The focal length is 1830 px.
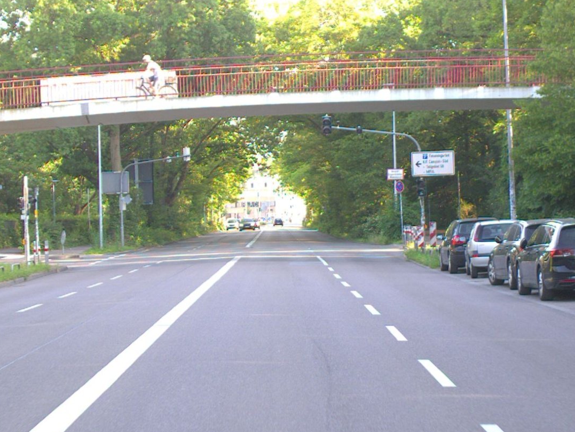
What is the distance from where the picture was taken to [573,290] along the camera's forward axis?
33.3m

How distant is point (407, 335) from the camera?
2309cm

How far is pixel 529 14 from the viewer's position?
252ft

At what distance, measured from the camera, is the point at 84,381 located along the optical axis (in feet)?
54.7

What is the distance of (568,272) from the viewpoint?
3268 centimetres

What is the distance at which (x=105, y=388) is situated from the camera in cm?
1593

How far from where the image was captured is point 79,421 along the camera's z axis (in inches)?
531

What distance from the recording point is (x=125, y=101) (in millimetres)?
63405

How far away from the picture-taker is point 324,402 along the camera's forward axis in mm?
14851
